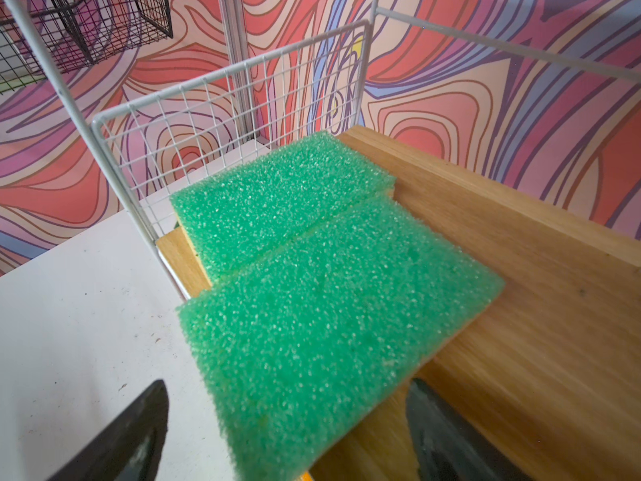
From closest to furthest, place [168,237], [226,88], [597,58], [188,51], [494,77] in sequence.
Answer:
[168,237] → [597,58] → [494,77] → [188,51] → [226,88]

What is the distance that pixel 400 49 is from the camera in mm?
400

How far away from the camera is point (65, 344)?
34.2 cm

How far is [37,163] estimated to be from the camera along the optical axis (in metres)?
0.419

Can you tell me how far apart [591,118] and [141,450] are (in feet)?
1.456

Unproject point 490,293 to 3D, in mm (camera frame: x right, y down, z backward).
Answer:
(64, 19, -114)

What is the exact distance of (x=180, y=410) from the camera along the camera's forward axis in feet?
1.011

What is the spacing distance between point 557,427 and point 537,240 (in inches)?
3.40

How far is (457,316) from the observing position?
0.351ft

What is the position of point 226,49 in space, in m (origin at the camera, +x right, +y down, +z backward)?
(-0.216, -0.404, -0.582)

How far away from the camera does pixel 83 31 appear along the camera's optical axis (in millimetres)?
385

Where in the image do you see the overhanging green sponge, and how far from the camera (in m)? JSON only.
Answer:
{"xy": [330, 300], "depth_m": 0.109}

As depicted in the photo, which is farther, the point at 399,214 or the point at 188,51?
the point at 188,51

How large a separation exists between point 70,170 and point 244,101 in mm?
410

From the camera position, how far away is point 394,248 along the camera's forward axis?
127mm

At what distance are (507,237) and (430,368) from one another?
0.088m

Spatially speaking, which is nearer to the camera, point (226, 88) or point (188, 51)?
point (188, 51)

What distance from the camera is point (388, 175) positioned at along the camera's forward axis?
0.160 meters
